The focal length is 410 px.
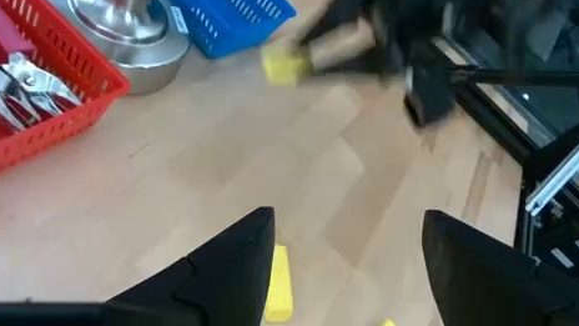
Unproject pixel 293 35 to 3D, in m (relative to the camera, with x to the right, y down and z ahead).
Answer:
(0.006, -0.172, 0.542)

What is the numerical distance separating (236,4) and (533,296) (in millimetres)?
489

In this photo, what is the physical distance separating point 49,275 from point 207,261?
233 mm

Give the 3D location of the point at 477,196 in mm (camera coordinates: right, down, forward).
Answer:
(271, 49, 570)

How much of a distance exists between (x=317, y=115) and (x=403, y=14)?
0.692ft

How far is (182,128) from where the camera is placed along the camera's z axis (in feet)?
1.207

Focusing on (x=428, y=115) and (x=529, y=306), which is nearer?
(x=529, y=306)

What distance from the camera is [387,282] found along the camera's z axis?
394 mm

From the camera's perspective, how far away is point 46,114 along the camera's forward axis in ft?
0.953

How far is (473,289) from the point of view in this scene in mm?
77

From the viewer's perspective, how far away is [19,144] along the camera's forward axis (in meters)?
0.246

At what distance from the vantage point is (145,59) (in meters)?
0.343

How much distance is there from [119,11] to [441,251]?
13.05 inches

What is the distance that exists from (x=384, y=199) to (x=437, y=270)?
373 millimetres

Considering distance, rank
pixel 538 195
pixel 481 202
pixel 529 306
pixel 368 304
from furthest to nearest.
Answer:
pixel 538 195 → pixel 481 202 → pixel 368 304 → pixel 529 306

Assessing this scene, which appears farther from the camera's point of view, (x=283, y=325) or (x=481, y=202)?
(x=481, y=202)

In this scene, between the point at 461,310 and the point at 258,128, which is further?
the point at 258,128

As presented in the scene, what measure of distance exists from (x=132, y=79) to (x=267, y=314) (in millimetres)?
220

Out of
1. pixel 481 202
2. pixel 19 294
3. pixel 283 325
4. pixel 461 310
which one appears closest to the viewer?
pixel 461 310

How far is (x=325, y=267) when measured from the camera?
36.6 centimetres

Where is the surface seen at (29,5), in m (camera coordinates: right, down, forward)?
(-0.188, -0.114, 0.296)

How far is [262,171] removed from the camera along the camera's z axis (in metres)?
0.388

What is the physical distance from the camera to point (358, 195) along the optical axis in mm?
440
